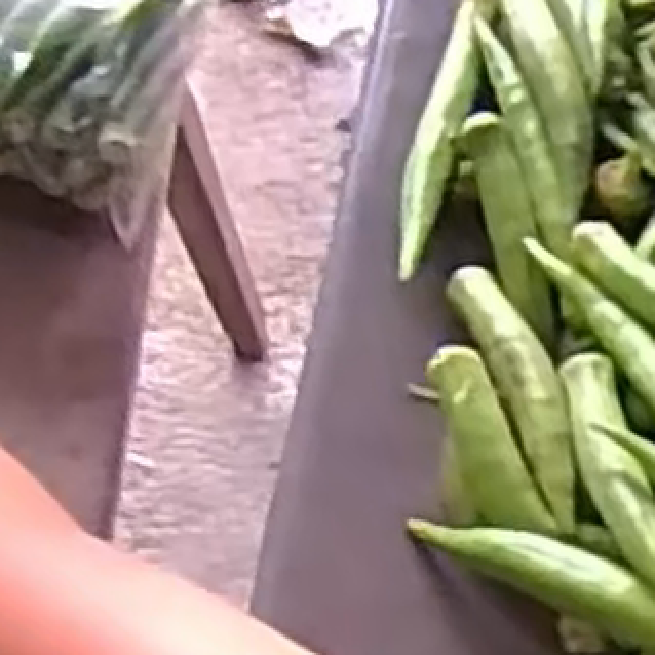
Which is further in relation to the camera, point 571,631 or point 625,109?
point 625,109

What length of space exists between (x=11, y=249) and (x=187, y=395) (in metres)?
0.485

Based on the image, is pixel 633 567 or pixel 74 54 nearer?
pixel 633 567

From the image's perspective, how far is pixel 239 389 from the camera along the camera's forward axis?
139.6 cm

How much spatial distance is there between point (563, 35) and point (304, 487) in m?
0.194

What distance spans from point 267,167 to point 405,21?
0.885 meters

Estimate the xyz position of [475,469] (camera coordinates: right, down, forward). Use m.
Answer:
(0.048, 0.046, 0.518)

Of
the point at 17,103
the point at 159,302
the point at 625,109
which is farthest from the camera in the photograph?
the point at 159,302

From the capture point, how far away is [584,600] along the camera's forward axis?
0.487 meters

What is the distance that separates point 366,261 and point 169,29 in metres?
0.340

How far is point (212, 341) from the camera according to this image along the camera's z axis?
1388mm

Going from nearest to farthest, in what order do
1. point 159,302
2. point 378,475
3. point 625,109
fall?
point 378,475
point 625,109
point 159,302

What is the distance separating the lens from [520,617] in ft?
1.713

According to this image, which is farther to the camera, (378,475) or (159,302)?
(159,302)

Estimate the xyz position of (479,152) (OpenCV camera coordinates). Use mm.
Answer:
(55, -63, 583)

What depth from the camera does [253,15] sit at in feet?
5.237

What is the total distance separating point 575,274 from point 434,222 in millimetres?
59

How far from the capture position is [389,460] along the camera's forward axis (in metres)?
0.532

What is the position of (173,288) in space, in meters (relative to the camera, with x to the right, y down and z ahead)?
(-0.134, -0.034, 1.383)

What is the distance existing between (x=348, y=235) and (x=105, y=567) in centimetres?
26.4

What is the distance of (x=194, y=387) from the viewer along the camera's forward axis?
139.4 cm

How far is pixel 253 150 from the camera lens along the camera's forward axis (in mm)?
1523

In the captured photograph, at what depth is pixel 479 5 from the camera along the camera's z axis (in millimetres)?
625
